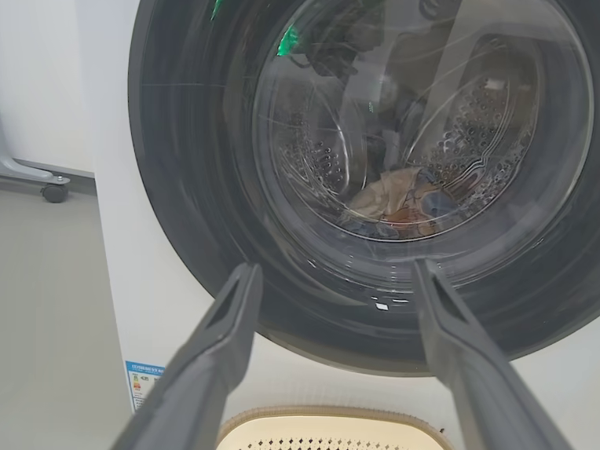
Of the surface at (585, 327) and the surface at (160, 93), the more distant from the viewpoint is the surface at (585, 327).
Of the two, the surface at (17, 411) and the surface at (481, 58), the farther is the surface at (17, 411).
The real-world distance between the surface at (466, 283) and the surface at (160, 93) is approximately 317 millimeters.
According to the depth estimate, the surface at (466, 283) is 370 millimeters from the camera.
